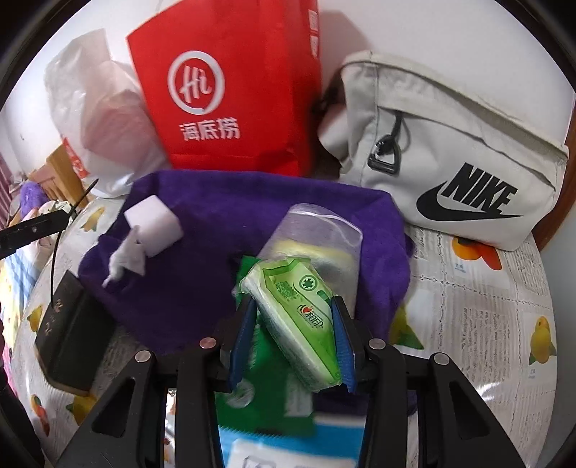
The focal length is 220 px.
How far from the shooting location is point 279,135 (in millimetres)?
216

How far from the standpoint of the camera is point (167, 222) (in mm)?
211

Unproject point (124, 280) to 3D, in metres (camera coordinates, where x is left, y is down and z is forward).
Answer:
(0.195, 0.041, 0.199)

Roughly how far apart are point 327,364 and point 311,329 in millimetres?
20

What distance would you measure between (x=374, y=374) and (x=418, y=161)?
0.189m

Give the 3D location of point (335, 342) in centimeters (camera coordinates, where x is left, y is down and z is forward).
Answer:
(-2.1, 4.7, 9.8)

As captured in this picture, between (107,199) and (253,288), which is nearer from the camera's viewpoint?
(253,288)

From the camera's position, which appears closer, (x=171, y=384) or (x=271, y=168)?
(x=171, y=384)

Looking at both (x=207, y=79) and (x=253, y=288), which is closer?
(x=253, y=288)

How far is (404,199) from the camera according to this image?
205 millimetres

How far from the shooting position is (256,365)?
103mm

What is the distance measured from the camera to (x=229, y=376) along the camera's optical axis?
0.062m

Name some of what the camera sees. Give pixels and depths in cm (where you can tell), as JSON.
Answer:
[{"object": "clear zip bag", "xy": [317, 237]}, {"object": "purple cloth", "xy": [187, 288], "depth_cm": 19.7}, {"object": "beige Nike pouch", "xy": [450, 151], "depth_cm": 15.3}, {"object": "green tissue pack", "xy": [298, 316], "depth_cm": 10.5}, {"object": "blue-white pack", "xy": [270, 446]}, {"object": "dark box", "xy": [68, 338]}]

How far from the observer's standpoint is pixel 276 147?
22.8cm

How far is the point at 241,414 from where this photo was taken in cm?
8.4

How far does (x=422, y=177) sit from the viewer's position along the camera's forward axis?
17.9 centimetres

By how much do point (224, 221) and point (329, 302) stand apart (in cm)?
17.6

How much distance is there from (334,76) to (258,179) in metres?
0.157
